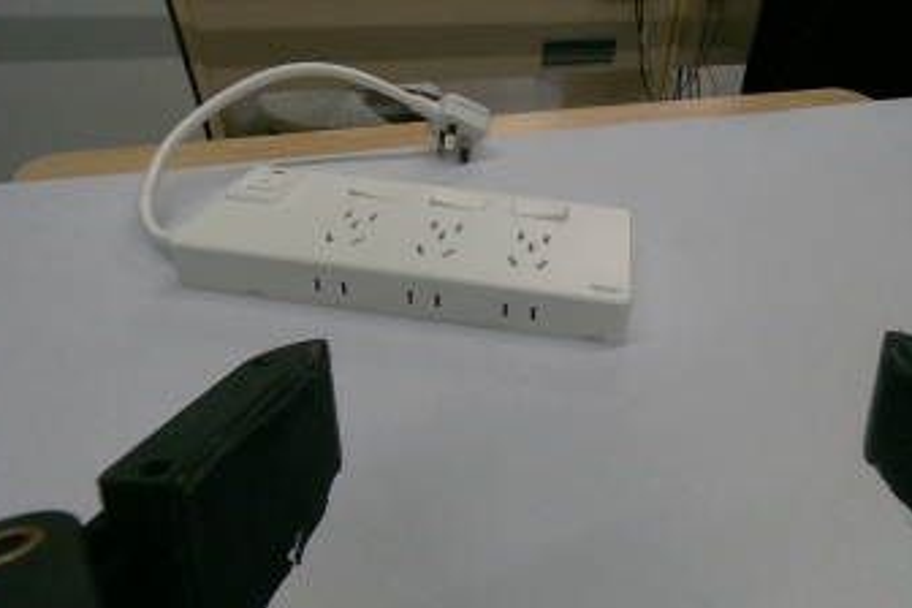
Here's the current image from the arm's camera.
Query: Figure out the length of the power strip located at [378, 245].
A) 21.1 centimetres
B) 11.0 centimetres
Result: A
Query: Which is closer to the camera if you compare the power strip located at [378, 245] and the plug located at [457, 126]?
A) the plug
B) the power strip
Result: B
